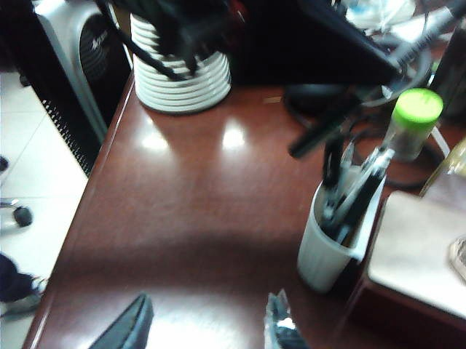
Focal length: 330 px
forward distance from the gripper tips along the gripper's axis to the pen holder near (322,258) = 14 cm.
